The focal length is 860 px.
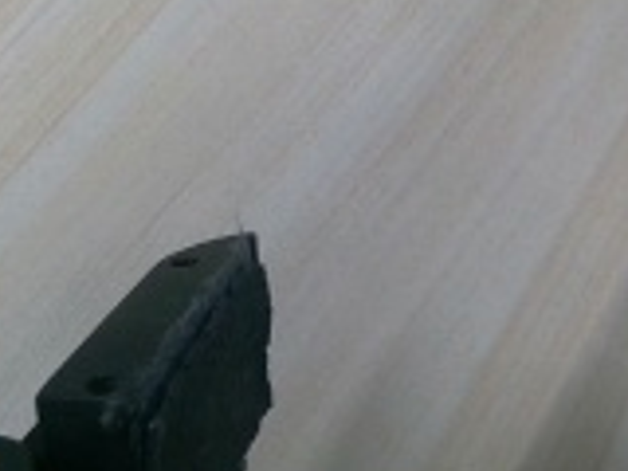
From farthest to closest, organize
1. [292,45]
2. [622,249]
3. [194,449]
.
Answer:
[292,45], [622,249], [194,449]

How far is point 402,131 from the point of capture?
0.15 m

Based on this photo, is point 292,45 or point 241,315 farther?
point 292,45

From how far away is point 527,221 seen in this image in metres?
0.14

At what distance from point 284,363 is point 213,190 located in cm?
3.2

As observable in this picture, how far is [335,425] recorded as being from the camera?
13.1 cm

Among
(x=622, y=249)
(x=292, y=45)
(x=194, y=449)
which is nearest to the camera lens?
(x=194, y=449)

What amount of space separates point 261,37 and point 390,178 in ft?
0.12

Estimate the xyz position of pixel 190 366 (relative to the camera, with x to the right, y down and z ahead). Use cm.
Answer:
(-1.0, 1.1, 7.6)

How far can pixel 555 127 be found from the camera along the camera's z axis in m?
0.14

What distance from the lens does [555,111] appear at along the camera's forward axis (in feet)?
0.48

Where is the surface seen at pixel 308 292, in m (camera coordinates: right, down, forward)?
(0.000, 0.009, 0.139)

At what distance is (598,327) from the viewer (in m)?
0.13

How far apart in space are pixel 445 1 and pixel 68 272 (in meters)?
0.08

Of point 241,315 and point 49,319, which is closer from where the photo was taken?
point 241,315

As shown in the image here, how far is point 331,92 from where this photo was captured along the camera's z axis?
5.99 inches

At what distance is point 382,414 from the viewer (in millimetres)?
130

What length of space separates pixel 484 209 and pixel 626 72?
3.8 cm

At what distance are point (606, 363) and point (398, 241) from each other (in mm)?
39

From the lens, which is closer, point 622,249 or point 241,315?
point 241,315

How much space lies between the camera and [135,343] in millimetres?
75

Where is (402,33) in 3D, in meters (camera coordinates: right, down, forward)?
(0.016, -0.037, 0.155)
